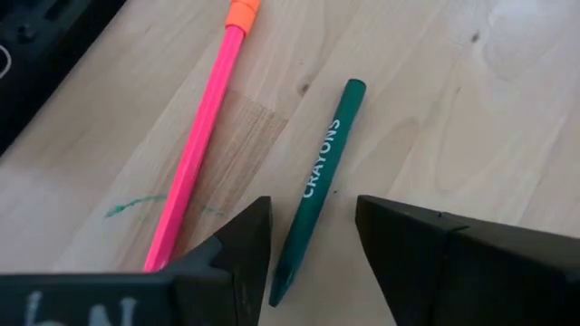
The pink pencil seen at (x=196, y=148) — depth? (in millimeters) 103 mm
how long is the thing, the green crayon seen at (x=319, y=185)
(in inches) 3.3 in
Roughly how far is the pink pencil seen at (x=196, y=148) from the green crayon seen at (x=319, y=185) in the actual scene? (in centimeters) 4.5 cm
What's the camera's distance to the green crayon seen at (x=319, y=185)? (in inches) 3.9 in
